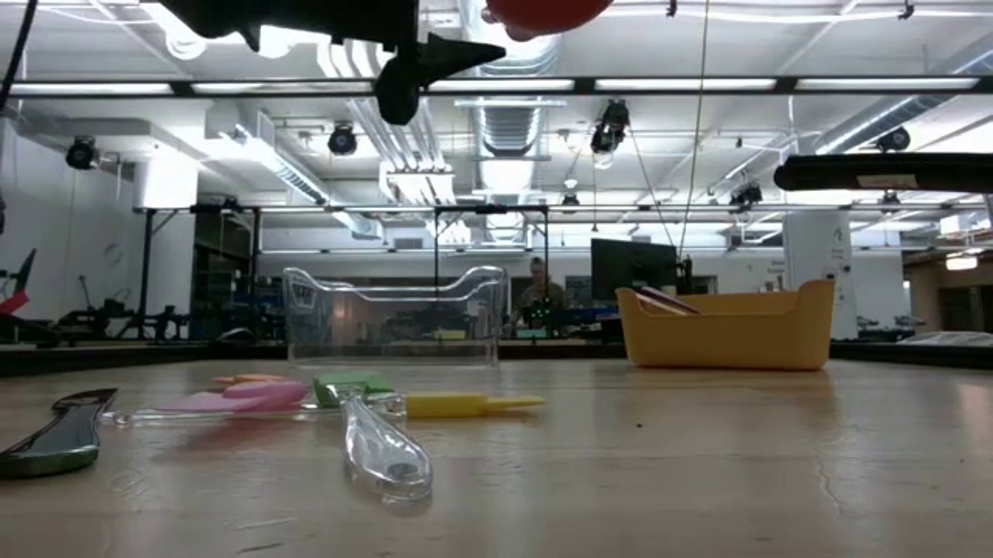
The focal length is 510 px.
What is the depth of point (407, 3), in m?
0.398
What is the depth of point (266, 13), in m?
0.390
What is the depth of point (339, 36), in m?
0.405
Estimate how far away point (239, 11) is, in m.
0.376
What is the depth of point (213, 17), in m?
0.405
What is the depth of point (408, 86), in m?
0.443
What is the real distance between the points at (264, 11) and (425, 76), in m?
0.130
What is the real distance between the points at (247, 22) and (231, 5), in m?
0.015
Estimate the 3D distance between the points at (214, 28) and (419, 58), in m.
0.168
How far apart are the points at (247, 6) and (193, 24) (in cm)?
7.0
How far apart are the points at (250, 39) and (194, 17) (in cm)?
5.2
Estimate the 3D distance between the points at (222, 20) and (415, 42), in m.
0.155
